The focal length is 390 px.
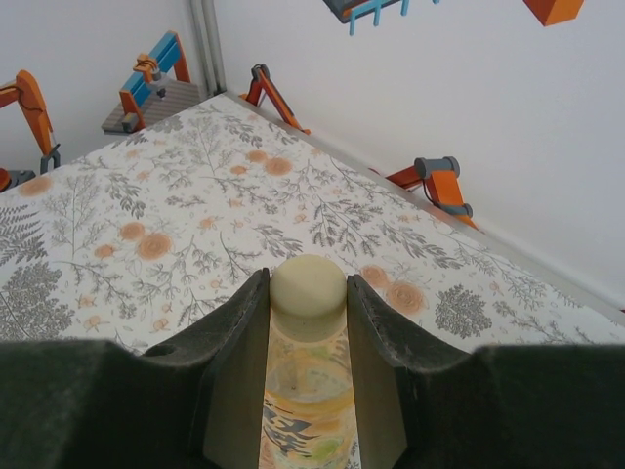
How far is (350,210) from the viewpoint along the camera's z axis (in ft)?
1.626

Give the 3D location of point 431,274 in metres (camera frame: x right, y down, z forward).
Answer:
(0.131, 0.046, 0.430)

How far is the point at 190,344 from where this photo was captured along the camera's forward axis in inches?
3.12

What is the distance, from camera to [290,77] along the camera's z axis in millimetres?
602

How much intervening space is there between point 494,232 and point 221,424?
0.487m

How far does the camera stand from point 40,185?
0.521m

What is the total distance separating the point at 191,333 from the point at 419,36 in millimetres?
436

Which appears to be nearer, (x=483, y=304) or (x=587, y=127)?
(x=587, y=127)

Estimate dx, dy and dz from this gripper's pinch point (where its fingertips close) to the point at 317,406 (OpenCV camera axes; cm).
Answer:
(0.3, 5.4, 1.1)

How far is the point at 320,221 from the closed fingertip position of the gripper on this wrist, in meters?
0.335

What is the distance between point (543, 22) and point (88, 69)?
59.4cm

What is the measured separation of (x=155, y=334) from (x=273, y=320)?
28.1 centimetres

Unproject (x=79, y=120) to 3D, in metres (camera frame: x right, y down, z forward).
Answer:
(-0.370, -0.177, 0.600)

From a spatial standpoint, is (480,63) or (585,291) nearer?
(480,63)

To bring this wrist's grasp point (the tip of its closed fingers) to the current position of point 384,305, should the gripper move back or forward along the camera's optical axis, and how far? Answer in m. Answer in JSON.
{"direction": "back", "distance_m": 0.040}

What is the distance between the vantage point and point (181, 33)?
64.7cm

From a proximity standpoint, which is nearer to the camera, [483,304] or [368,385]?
[368,385]

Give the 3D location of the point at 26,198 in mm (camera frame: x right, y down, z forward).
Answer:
(-381, -45, 503)

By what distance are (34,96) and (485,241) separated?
0.643 meters

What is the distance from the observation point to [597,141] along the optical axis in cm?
35.5

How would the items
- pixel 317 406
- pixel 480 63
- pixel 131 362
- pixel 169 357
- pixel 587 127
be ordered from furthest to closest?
pixel 480 63 > pixel 587 127 > pixel 317 406 > pixel 169 357 > pixel 131 362

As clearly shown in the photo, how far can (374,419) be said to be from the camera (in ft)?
0.278

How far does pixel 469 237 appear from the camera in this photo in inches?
18.42

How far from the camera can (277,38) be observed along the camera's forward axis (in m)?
0.574

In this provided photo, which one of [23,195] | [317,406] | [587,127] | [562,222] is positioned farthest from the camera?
[23,195]

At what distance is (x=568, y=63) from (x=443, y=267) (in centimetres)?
22.8

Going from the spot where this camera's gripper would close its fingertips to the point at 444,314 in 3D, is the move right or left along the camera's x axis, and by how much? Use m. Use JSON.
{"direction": "right", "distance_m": 0.137}
